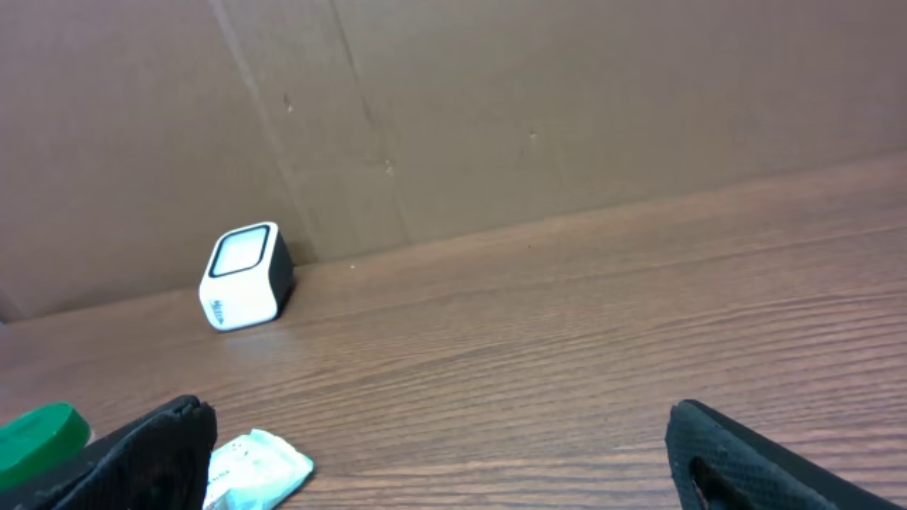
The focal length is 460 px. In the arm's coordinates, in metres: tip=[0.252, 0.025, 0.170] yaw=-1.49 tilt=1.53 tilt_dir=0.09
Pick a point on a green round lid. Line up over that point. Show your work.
Green round lid: pixel (46, 437)
Where the gripper would land: below the image
Offset right in the image: about -0.311 m
Offset up in the image: about 0.150 m
Image right, in the arm's axes = (cos(yaw), sin(yaw)) = (cos(-1.49), sin(-1.49)) = (0.081, -0.997)
Image up, in the arm's axes = (-sin(yaw), cos(yaw)) = (0.997, 0.081)
Move = offset right * image right + offset up * image up = -0.311 * (0.081, -0.997) + 0.150 * (0.997, 0.081) = (0.124, 0.322) m
Goal = tip + move = (0.252, 0.025) + (0.124, 0.322) = (0.376, 0.347) m
Length of the move = sqrt(0.124^2 + 0.322^2) = 0.345 m
Already lined up (within 0.02 m)? 0.345 >= 0.02, so no
